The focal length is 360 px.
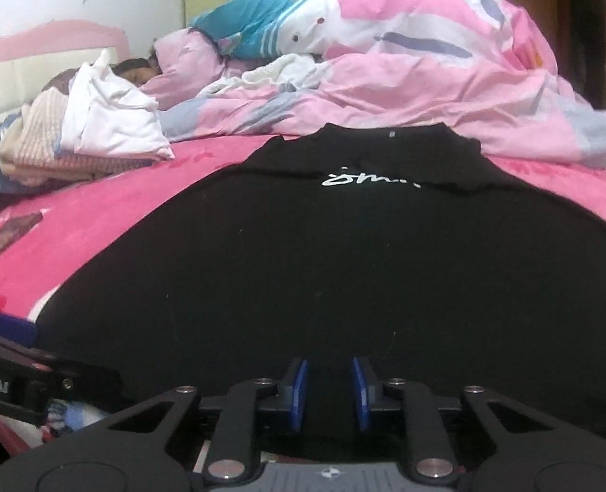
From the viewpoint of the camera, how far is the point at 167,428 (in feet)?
0.215

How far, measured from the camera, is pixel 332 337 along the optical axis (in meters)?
0.184

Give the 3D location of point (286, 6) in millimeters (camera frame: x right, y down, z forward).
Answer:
(-69, -766, 956)

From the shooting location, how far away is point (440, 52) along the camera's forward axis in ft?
2.487

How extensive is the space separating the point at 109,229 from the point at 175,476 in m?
0.357

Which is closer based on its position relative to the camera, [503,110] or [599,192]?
[599,192]

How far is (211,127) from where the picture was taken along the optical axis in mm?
803

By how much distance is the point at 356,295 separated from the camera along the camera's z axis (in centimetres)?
21.2

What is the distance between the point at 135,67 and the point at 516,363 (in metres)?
1.452

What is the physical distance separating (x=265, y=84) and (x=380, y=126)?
1.332 feet

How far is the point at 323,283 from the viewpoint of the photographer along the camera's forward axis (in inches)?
8.86

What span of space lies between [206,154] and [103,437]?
639mm

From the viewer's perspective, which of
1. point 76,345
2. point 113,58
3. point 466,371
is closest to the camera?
point 466,371

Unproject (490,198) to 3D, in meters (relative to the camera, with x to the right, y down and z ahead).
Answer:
(0.198, -0.055, 0.343)

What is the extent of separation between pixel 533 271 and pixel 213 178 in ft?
1.235

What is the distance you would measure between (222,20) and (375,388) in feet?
3.904

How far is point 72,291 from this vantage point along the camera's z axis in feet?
0.738

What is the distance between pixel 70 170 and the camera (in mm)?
559

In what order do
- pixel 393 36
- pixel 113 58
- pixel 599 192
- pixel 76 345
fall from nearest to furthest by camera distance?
pixel 76 345
pixel 599 192
pixel 393 36
pixel 113 58

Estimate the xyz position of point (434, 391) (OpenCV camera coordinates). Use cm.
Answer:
(6.0, 6.6, 14.7)

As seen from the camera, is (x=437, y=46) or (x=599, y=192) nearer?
(x=599, y=192)

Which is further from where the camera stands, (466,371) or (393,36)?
(393,36)

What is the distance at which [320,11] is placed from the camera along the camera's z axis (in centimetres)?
84.7
